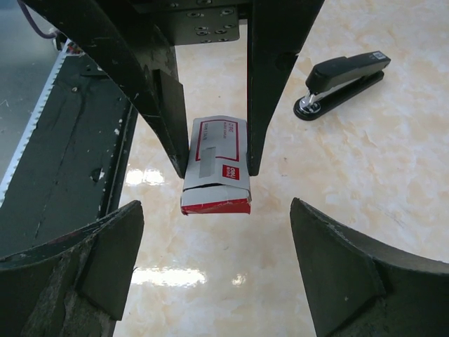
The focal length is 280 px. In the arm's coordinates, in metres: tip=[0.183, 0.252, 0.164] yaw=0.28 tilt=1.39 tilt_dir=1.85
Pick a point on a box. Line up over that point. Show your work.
Box: at (215, 187)
Going straight down, the gripper lands at: (217, 208)
Error right in the picture ~ -0.001 m
Error up in the picture ~ 0.010 m
Picture right, in the arm's axes = (cos(yaw), sin(yaw)) = (cos(0.28), sin(0.28)) = (0.961, 0.276)
Picture up, in the arm's axes = (-sin(yaw), cos(yaw)) = (-0.276, 0.961)
Move = error right * picture right + error up * picture up = -0.001 * (0.961, 0.276) + 0.010 * (-0.276, 0.961) = (-0.004, 0.009) m
Goal = tip + move = (0.183, 0.252) + (-0.004, 0.009) = (0.179, 0.261) m
Length of the move = sqrt((-0.004)**2 + 0.009**2) = 0.010 m
Lined up before moving (within 0.02 m)? 0.010 < 0.02, so yes
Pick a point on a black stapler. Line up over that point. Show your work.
Black stapler: at (335, 80)
Going straight down, the gripper lands at: (217, 208)
Error right in the picture ~ 0.138 m
Error up in the picture ~ 0.199 m
Picture right, in the arm's axes = (cos(yaw), sin(yaw)) = (cos(0.28), sin(0.28)) = (0.961, 0.276)
Picture up, in the arm's axes = (-sin(yaw), cos(yaw)) = (-0.276, 0.961)
Move = error right * picture right + error up * picture up = 0.138 * (0.961, 0.276) + 0.199 * (-0.276, 0.961) = (0.078, 0.229) m
Goal = tip + move = (0.183, 0.252) + (0.078, 0.229) = (0.261, 0.481) m
Length of the move = sqrt(0.078**2 + 0.229**2) = 0.242 m
Lined up before moving (within 0.02 m)? 0.242 >= 0.02, so no
